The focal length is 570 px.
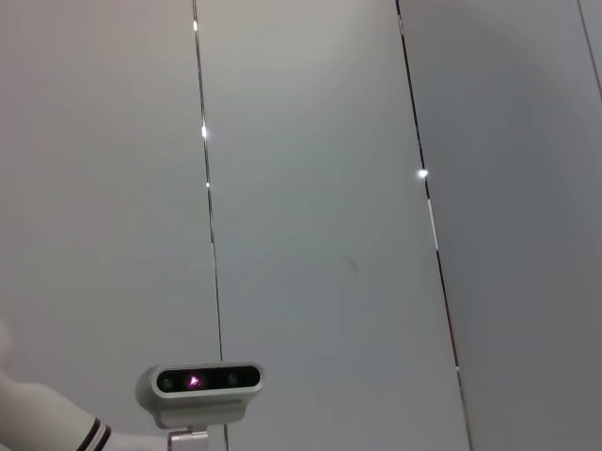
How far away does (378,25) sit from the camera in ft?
3.745

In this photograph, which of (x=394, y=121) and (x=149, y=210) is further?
(x=394, y=121)

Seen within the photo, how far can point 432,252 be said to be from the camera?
1.052m

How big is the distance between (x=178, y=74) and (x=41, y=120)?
0.773 feet

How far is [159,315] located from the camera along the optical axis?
90.0 centimetres

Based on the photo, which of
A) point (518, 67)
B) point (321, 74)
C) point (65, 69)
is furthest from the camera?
point (321, 74)

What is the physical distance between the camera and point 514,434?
2.899 ft

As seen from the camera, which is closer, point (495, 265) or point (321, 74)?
point (495, 265)

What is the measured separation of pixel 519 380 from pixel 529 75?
17.74 inches

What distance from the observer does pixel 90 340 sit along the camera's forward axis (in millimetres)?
865

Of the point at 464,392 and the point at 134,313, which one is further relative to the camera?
the point at 464,392

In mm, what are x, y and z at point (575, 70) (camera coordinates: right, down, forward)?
(346, -202, 744)

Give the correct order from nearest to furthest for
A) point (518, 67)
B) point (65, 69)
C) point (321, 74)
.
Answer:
point (518, 67), point (65, 69), point (321, 74)

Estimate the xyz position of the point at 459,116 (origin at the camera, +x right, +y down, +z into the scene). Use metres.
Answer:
(0.261, -0.191, 0.981)

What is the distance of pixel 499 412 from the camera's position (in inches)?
35.97

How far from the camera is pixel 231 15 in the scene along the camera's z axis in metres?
1.056

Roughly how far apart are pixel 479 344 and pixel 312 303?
0.935 feet

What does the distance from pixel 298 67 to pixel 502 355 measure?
621mm

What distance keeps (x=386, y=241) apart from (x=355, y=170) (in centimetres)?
14.4

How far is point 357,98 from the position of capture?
108.9cm

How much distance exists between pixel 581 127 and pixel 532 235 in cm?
16.8

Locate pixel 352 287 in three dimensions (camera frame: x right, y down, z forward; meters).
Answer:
(0.078, 0.105, 0.992)

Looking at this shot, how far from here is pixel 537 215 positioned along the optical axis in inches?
32.13
